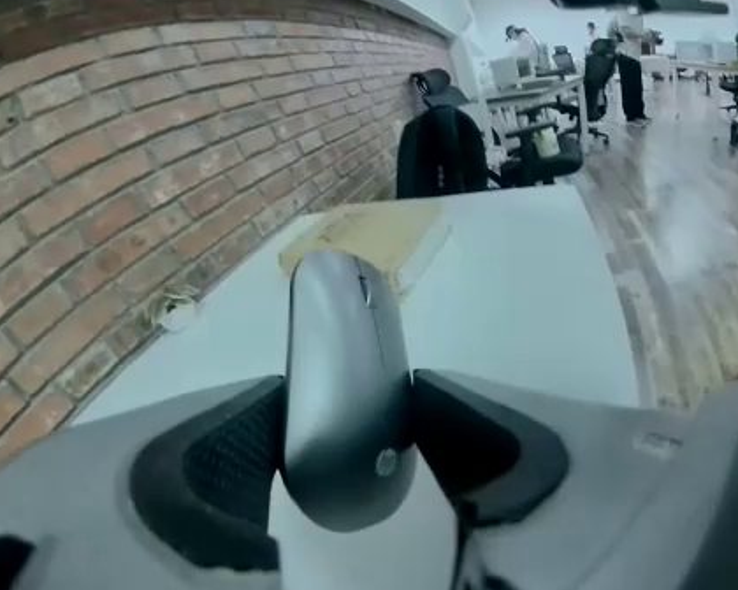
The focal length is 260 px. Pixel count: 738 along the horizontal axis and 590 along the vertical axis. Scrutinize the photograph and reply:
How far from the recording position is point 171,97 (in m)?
0.330

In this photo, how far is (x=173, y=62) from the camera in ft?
1.012

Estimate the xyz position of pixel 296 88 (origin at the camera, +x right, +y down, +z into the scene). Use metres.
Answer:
(-0.196, -0.577, 0.584)

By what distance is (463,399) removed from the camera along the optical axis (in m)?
0.077

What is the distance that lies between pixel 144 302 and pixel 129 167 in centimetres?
23.8

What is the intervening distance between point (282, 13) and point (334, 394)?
3.157ft

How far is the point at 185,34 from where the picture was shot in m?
0.304

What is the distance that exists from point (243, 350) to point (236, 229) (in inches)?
12.34

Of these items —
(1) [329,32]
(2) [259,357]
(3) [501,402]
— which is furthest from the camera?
(1) [329,32]

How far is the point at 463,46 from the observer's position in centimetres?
205.3

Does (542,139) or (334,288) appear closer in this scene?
(334,288)

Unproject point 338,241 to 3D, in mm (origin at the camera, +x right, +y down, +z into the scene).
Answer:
(-41, -72, 347)

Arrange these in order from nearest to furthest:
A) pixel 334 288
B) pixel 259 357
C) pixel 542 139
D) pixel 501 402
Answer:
pixel 501 402 → pixel 334 288 → pixel 259 357 → pixel 542 139

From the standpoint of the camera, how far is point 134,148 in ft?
0.999

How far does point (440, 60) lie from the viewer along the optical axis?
1.796m

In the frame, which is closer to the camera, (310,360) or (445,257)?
(310,360)

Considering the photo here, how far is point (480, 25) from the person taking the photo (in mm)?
2659

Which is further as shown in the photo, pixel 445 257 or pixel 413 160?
pixel 413 160

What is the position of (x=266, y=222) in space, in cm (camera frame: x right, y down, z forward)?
(-24.0, -16.7, 57.0)

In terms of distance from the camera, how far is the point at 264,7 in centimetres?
43.1

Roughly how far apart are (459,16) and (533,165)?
2372mm

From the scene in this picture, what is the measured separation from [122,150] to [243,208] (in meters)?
0.269

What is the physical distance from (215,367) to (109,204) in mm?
323
